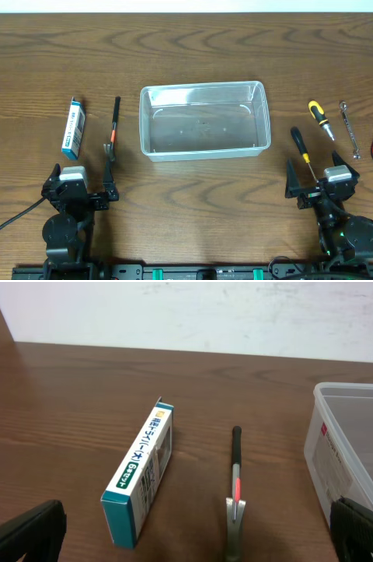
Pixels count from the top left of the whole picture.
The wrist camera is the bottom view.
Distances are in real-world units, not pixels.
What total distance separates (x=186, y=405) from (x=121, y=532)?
246mm

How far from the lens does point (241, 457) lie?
1.087 feet

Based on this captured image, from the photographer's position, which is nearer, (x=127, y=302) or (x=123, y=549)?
(x=123, y=549)

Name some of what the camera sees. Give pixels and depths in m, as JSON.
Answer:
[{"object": "small hammer", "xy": [236, 487], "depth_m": 0.259}, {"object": "blue-and-white box", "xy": [140, 472], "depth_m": 0.220}]

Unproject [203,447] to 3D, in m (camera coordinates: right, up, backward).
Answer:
(0.025, -0.036, -0.348)

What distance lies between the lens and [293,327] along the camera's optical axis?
1.710 ft

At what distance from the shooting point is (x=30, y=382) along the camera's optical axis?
1.675 feet

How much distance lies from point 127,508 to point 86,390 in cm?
33.3

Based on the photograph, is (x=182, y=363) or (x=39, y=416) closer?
(x=39, y=416)

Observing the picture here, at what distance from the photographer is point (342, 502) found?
0.082 m

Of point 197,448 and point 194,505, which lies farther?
point 197,448

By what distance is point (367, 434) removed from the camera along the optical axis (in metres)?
0.303

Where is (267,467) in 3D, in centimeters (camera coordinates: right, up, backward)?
(10.5, -5.7, -31.7)

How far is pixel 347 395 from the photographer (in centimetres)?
27.0

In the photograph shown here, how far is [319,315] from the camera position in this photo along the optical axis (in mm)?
496

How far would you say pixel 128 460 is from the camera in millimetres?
228

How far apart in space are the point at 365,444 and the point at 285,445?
102 millimetres

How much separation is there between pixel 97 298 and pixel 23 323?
8.54 inches
